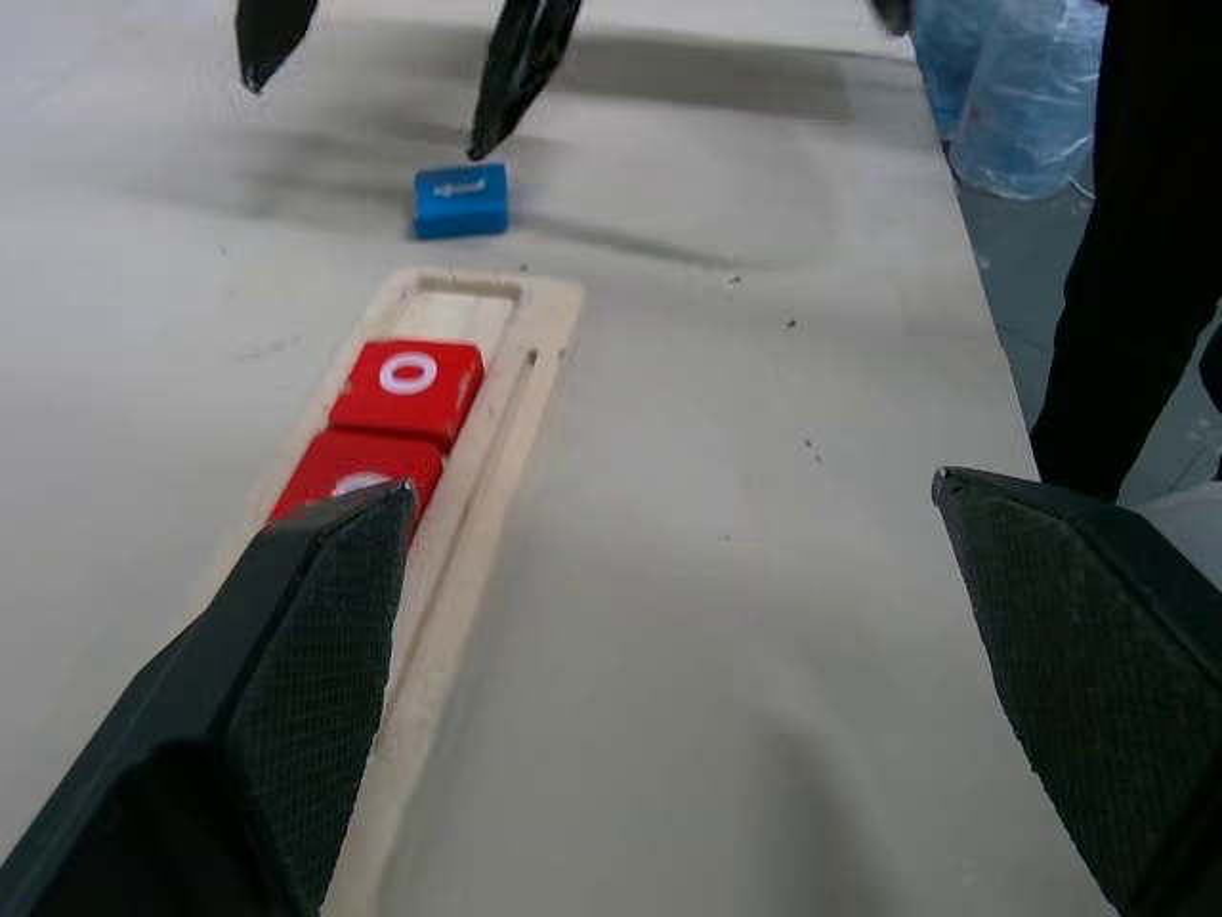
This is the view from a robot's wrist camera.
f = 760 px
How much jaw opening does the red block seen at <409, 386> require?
About 3.3 cm.
